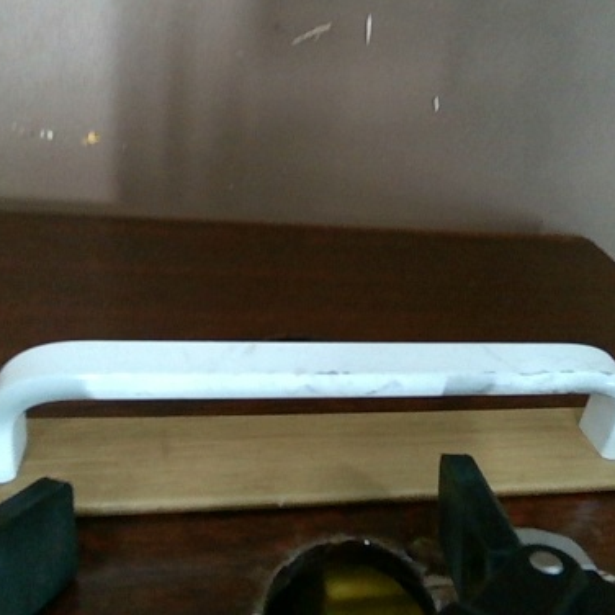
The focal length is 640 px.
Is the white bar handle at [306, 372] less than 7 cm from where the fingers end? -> Yes.
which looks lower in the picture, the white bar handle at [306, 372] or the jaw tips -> The jaw tips.
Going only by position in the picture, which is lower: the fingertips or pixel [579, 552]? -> Pixel [579, 552].
